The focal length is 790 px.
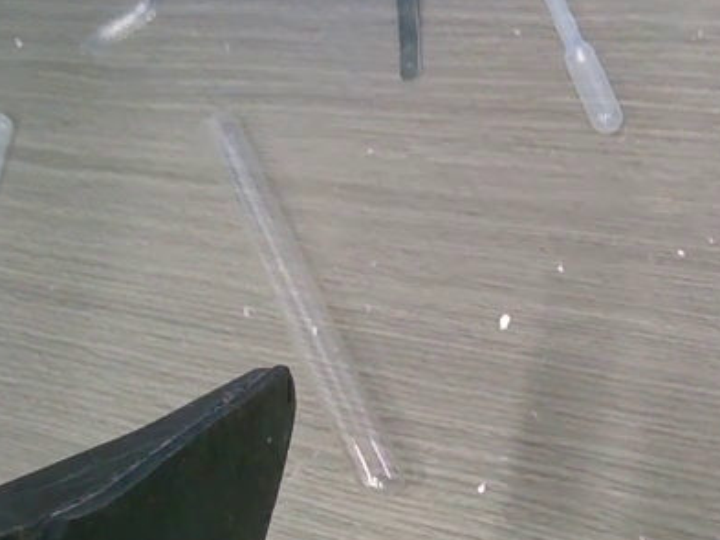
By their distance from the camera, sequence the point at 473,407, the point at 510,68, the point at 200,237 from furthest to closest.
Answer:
the point at 200,237, the point at 510,68, the point at 473,407

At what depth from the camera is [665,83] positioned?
28.9cm

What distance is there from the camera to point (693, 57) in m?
0.29

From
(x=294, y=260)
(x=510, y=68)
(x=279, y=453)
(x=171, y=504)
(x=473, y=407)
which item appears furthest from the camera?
(x=294, y=260)

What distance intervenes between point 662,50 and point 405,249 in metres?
0.13

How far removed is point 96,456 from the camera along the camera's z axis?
11.0 cm

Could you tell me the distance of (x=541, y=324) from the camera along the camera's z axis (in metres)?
0.29

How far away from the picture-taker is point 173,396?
358 mm

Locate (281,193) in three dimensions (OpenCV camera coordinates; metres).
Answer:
(-0.032, -0.033, 0.358)

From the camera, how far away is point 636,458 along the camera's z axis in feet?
0.86

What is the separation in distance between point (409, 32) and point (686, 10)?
4.58 inches

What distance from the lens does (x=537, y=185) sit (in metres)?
0.30

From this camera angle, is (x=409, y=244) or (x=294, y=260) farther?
(x=294, y=260)

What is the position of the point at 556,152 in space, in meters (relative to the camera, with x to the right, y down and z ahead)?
(0.076, -0.046, 0.303)

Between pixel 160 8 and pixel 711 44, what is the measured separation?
26.5cm

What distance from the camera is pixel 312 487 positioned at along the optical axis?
1.042ft

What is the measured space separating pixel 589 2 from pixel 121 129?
22.7 cm

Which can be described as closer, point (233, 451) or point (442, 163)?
point (233, 451)

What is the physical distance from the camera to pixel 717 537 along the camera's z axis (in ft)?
0.80

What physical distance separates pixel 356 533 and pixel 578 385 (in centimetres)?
10.3

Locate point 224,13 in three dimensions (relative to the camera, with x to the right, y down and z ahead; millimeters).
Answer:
(-60, -120, 397)

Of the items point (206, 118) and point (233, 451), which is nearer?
point (233, 451)

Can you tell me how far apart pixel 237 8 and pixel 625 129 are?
0.649 ft
